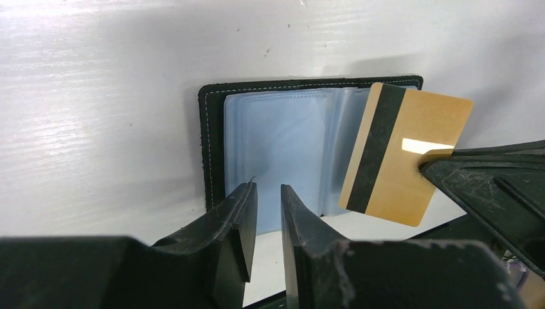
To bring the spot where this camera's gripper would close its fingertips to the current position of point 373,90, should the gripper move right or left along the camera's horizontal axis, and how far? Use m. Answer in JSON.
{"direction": "right", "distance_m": 0.060}

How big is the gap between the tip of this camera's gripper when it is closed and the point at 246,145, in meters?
0.029

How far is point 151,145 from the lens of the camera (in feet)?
0.477

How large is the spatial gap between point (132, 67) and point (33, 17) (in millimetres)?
37

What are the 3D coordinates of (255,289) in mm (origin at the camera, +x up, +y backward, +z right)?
(-106, -225, -17)

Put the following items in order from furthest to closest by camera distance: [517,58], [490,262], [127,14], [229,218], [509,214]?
[517,58] → [509,214] → [127,14] → [229,218] → [490,262]

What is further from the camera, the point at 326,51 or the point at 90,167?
the point at 326,51

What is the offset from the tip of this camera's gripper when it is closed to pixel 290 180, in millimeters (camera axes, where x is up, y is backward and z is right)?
(1, -36, 14)

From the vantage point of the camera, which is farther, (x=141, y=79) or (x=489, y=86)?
(x=489, y=86)

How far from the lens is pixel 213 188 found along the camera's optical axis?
0.165 meters

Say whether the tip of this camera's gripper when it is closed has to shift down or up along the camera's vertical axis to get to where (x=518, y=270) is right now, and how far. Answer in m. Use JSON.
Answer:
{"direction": "down", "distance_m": 0.139}

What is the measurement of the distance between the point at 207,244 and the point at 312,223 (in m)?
0.034

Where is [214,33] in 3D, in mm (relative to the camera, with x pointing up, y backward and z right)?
(60, -136, -30)

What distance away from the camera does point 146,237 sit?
16.7 centimetres

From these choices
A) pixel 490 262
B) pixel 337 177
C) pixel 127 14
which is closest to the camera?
pixel 490 262

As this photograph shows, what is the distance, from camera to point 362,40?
16.9 cm

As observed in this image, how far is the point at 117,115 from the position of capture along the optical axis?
0.133 meters

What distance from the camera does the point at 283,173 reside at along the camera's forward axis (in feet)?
0.593

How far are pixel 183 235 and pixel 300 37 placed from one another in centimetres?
12.3

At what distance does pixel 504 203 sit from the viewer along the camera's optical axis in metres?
0.150

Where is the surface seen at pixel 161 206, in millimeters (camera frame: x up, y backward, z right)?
(-29, -162, -67)

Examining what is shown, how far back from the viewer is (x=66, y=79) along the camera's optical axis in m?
0.120

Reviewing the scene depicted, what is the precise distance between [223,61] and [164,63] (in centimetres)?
2.9

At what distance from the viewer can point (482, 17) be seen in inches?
7.87

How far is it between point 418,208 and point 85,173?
187mm

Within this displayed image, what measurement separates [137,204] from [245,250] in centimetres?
8.1

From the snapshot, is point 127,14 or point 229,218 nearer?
point 229,218
